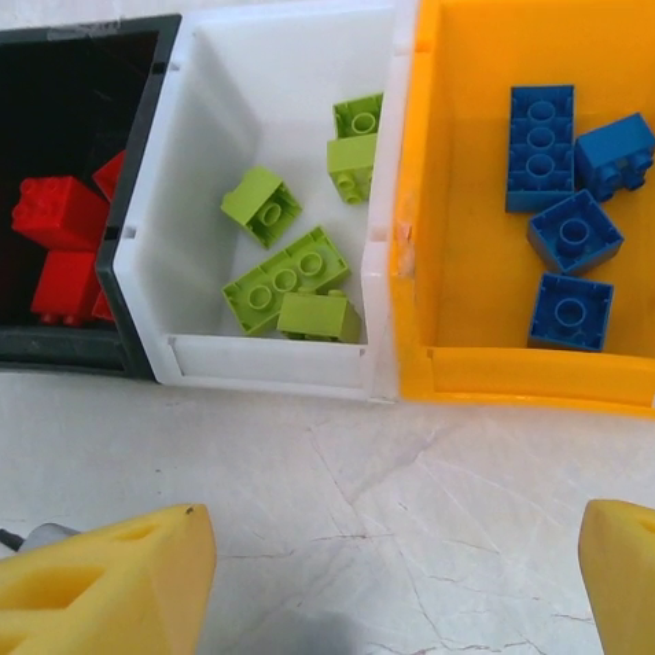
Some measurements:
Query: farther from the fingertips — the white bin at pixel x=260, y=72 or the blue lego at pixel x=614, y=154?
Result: white bin
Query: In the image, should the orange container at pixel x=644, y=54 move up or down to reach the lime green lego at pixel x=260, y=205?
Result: down
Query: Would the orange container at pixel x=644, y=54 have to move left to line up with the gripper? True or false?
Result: True
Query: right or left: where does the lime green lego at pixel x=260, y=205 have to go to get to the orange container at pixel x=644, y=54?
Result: right
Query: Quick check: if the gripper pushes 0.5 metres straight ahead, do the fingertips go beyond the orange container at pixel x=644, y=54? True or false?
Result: True
